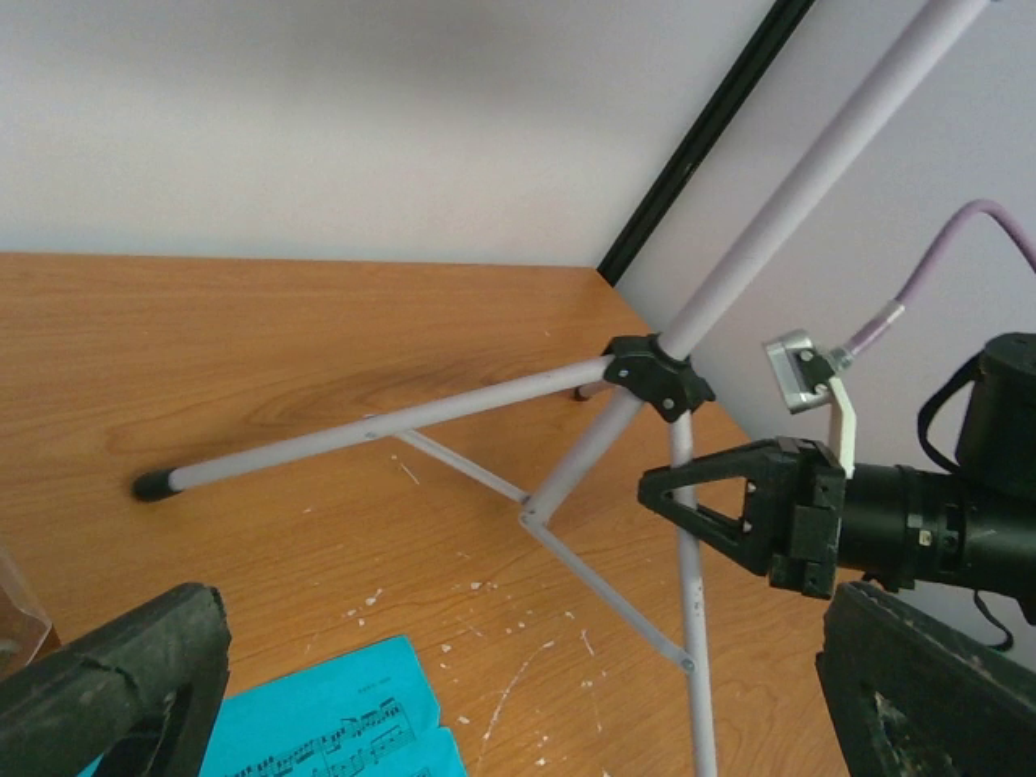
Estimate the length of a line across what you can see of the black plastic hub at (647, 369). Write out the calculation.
Actual size ~ 6.1 cm
Opposite edges: (609, 344), (700, 405)
Size in pixels = sqrt((700 - 609)**2 + (405 - 344)**2) = 110 px
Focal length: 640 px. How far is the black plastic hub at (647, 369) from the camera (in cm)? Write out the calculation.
Distance = focal length * actual size / size in pixels = 640 * 6.1 / 110 = 35.5 cm
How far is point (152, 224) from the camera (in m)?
0.55
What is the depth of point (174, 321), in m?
0.51
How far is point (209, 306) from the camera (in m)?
0.54
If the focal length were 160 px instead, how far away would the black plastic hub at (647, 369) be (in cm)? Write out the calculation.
Distance = focal length * actual size / size in pixels = 160 * 6.1 / 110 = 8.9 cm
